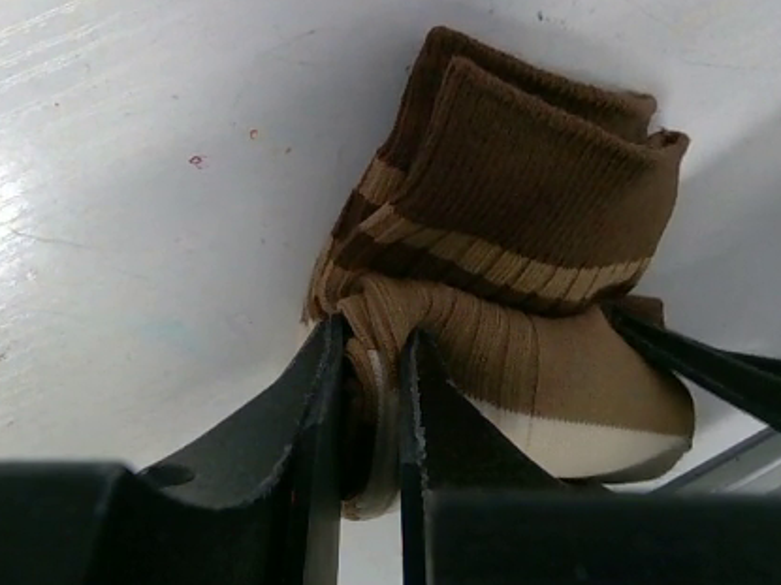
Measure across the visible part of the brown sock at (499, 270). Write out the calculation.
Actual size ≈ 7.2 cm
Edges: (314, 274), (643, 267)
Apparent size = sqrt((643 - 314)^2 + (274 - 267)^2) = 329 px
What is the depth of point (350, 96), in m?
0.145
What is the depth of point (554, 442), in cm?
15.2
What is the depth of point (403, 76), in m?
0.147
